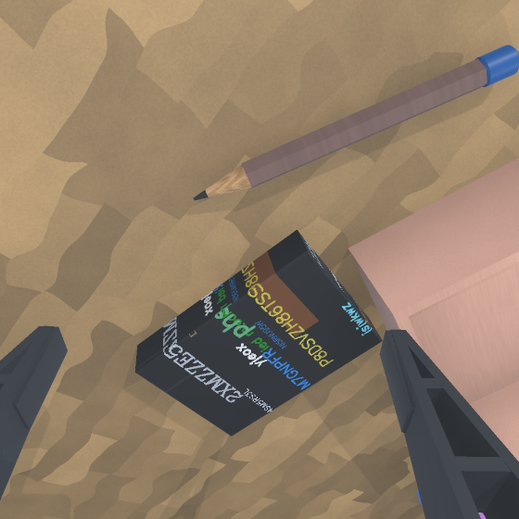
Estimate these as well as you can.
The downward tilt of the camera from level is 56 deg.
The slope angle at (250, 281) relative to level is 90 deg.
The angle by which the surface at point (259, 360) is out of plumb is 90 deg.
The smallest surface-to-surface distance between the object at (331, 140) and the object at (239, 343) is 2.8 cm.
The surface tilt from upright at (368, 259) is 0 deg.
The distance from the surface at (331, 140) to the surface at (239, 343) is 9.2 cm.
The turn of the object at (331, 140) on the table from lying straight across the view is 21 deg.
